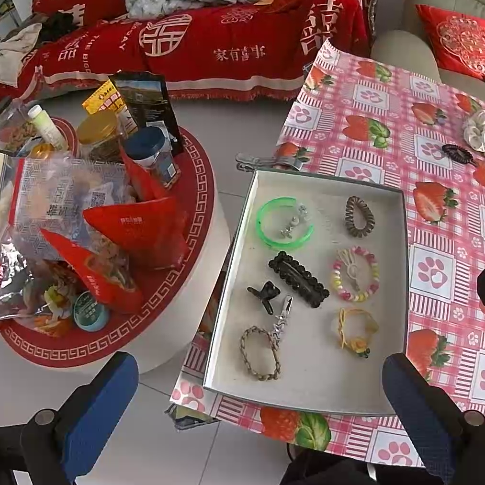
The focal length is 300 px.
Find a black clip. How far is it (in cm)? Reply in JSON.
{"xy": [298, 278], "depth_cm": 34.8}
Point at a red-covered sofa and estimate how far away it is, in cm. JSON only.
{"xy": [208, 39], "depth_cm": 94.5}
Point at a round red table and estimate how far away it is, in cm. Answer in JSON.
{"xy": [191, 218], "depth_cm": 64.2}
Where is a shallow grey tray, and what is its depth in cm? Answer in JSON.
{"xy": [392, 249], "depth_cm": 35.9}
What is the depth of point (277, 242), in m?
0.365
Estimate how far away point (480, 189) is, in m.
0.401
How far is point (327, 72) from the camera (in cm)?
53.1
